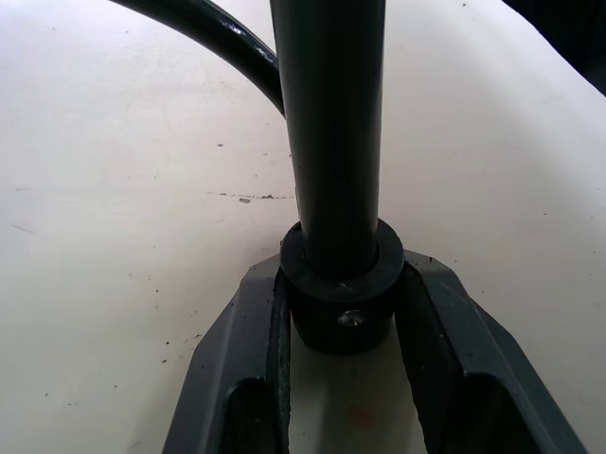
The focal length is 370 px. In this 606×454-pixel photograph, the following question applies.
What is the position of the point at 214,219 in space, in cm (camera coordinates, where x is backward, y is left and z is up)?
(-12.6, 3.0, 0.3)

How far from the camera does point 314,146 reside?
63 millimetres

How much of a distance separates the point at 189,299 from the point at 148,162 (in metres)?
0.066

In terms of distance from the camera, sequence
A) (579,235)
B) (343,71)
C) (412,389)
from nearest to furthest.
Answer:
(343,71) < (412,389) < (579,235)

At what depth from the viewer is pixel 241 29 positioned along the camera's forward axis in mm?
73

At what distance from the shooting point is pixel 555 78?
0.180m

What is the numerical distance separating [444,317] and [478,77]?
6.31 inches

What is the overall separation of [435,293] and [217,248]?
0.071 metres

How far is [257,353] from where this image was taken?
2.43 inches

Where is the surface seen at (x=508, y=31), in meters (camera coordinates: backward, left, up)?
(-0.206, -0.114, 0.111)

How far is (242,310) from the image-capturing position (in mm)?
69

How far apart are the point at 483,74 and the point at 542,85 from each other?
0.089ft

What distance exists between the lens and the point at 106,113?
0.544 ft

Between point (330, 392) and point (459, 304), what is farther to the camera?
point (330, 392)

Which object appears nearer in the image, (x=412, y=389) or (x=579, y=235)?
(x=412, y=389)

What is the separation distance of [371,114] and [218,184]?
86 mm

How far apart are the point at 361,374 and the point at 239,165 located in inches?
3.41

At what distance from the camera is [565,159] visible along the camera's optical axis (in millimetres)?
146

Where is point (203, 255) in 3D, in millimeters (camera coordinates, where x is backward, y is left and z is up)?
(-117, 32, -9)

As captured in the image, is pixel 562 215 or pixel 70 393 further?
pixel 562 215

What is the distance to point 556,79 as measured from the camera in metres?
0.179

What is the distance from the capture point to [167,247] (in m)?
0.119

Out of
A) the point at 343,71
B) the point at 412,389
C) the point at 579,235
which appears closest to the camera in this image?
the point at 343,71
